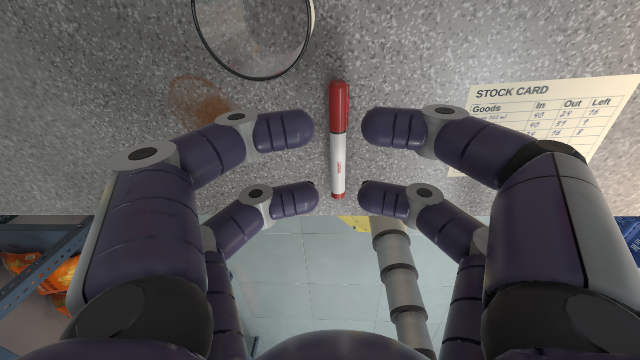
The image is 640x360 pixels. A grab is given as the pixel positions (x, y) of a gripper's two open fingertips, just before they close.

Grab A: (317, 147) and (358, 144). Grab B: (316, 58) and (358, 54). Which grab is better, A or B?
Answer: A

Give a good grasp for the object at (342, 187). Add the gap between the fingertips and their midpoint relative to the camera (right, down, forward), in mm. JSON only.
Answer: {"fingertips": [[320, 144], [354, 143]], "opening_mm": 38, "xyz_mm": [19, -40, 268]}

